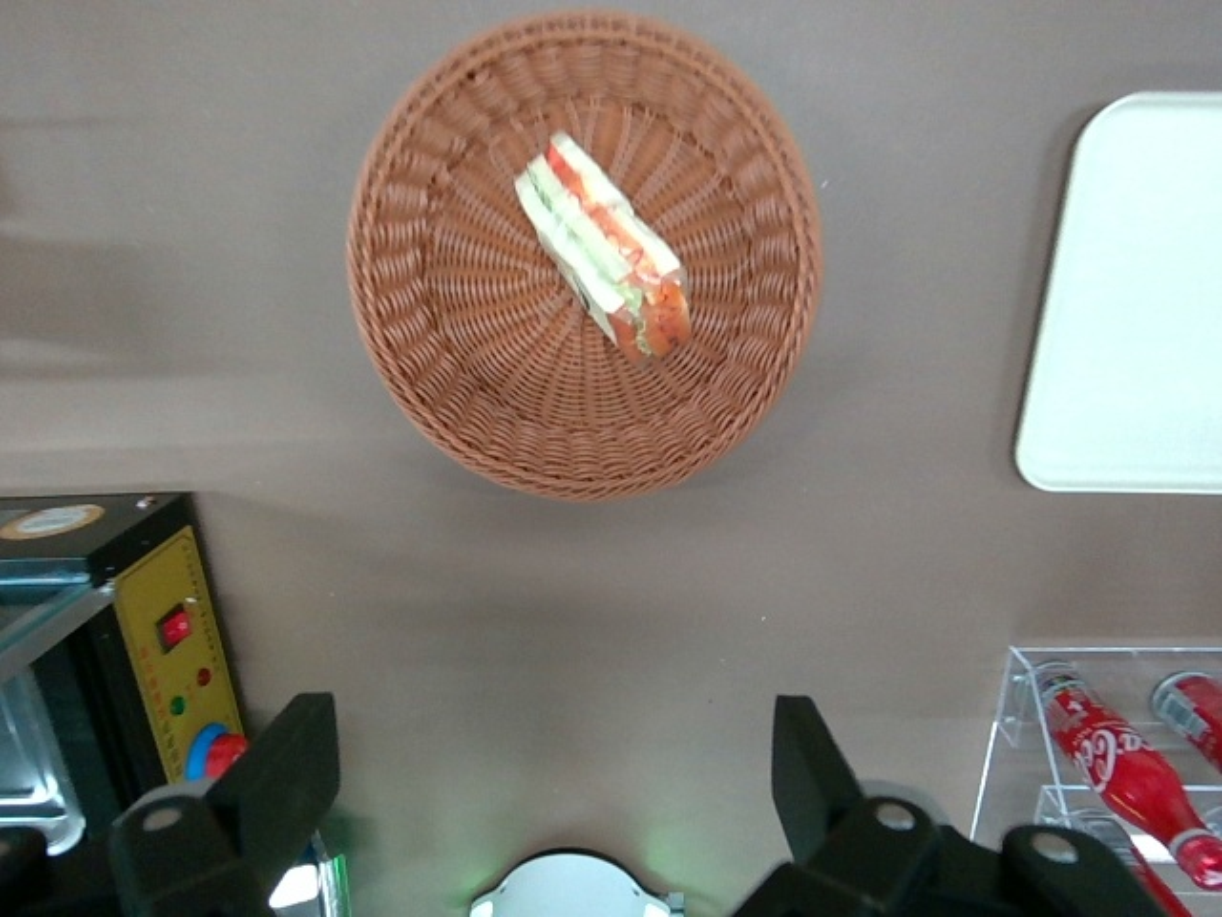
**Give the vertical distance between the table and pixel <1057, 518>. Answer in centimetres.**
0.0 centimeters

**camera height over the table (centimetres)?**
52.7 centimeters

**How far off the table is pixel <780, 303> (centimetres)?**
4.0 centimeters

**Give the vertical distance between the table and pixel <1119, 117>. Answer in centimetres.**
0.0 centimeters

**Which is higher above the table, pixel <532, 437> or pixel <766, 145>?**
Pixel <766, 145>

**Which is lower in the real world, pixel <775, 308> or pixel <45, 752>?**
Pixel <775, 308>

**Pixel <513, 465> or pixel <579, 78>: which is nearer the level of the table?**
Pixel <579, 78>

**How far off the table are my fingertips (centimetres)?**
39.0 centimeters

